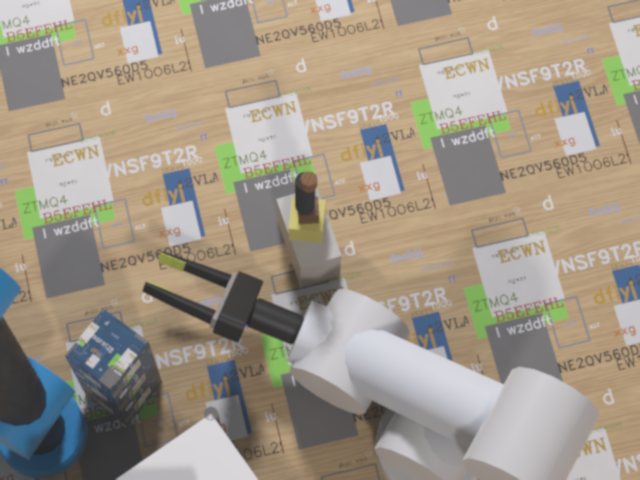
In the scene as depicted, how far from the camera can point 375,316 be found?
205.2 centimetres

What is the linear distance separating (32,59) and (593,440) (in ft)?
3.046

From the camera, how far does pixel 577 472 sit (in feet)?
6.938

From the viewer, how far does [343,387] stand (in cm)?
202.6

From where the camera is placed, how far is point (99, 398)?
207.4 centimetres

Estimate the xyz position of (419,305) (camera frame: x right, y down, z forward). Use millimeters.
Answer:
(132, 87, 2186)

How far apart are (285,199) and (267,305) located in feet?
0.504

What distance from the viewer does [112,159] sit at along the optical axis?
2251mm

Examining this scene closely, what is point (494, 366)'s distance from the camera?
7.086 feet

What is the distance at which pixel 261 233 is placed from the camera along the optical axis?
2217mm

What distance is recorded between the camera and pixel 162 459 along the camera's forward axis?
1854 millimetres

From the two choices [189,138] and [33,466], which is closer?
[33,466]

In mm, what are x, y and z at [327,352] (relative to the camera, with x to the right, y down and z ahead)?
(9, 140, 2040)

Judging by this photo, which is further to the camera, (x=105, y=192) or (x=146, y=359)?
(x=105, y=192)

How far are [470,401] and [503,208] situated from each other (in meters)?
0.441

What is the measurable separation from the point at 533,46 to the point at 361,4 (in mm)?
250

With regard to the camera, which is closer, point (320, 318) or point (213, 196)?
point (320, 318)

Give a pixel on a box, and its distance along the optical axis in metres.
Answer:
(114, 367), 1.947 metres
